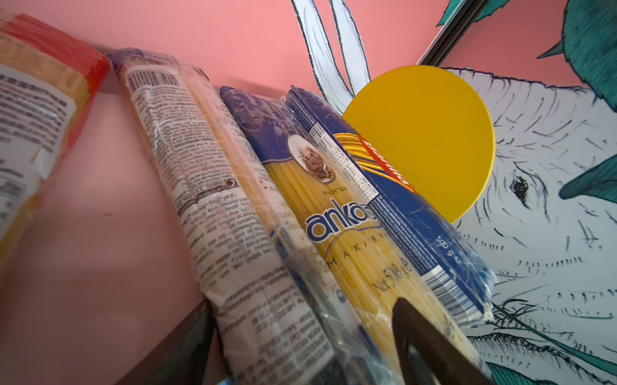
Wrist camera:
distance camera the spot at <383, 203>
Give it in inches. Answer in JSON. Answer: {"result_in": 7.7}
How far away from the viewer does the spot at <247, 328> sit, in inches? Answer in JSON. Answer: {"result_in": 3.2}
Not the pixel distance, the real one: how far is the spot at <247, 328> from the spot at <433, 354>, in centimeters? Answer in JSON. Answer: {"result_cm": 6.2}
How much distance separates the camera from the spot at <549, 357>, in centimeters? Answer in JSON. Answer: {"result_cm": 44.6}
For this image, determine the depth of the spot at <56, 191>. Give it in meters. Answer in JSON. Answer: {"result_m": 0.103}
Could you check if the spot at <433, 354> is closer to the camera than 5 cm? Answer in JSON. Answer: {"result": false}
